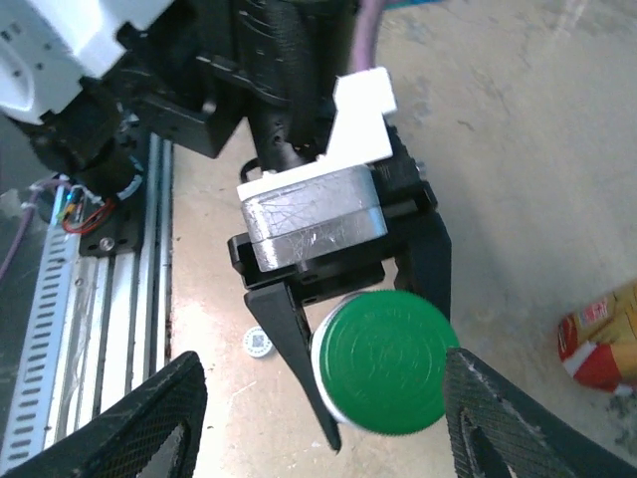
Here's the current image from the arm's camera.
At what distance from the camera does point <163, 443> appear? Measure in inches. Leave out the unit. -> 2.9
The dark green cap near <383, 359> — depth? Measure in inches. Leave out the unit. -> 4.1
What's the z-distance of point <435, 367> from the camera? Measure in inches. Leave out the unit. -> 4.0
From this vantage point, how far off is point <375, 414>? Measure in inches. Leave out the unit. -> 3.9
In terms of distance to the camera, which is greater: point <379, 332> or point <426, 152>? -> point <426, 152>
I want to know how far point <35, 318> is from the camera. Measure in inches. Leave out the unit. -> 16.1
